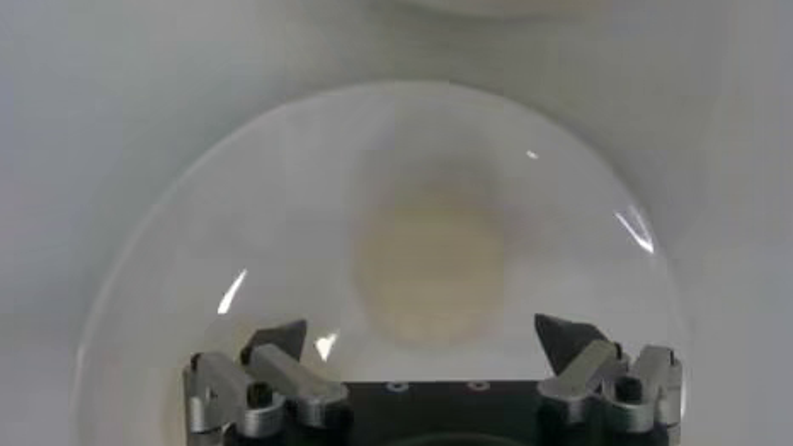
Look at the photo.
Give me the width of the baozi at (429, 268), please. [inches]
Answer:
3.1 inches wide.
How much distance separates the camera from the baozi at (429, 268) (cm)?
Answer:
I'd say 29.5 centimetres.
